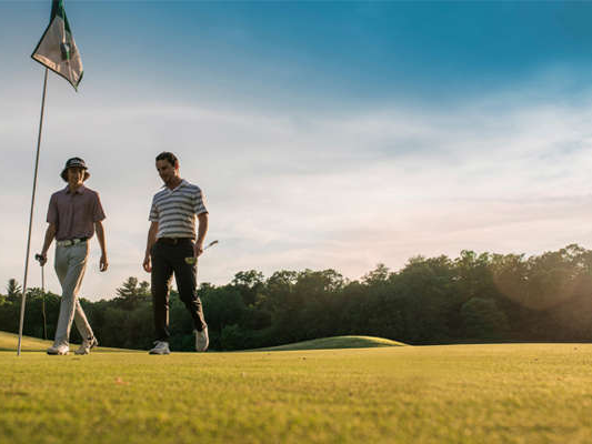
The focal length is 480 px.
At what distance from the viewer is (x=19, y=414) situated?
60.9 inches

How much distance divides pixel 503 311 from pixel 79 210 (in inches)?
2409

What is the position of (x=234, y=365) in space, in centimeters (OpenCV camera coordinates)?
(-52, 121, 405)

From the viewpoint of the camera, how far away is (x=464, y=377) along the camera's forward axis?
3067 mm

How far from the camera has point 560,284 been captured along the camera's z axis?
190 feet

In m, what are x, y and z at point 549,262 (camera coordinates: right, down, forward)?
(30.64, 4.95, 61.40)

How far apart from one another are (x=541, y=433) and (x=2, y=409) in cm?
180

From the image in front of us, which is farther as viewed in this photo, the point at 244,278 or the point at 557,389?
the point at 244,278

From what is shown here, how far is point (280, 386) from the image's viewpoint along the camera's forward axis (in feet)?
8.02

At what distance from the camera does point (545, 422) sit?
5.72ft

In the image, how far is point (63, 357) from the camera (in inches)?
192

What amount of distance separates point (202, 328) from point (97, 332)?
71064 mm

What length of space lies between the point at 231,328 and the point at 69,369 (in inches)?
2398

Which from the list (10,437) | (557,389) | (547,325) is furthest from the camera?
(547,325)

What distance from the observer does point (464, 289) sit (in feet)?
207

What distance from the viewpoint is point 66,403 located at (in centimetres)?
175

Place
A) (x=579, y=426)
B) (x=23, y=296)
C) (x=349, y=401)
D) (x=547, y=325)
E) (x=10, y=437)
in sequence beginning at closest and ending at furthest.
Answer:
1. (x=10, y=437)
2. (x=579, y=426)
3. (x=349, y=401)
4. (x=23, y=296)
5. (x=547, y=325)

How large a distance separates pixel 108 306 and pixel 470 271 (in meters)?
54.9

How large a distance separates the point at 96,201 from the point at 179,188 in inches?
44.6

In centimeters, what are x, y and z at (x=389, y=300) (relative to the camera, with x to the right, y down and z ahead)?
(1103, 936, 5881)

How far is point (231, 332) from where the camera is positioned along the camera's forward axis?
203 ft
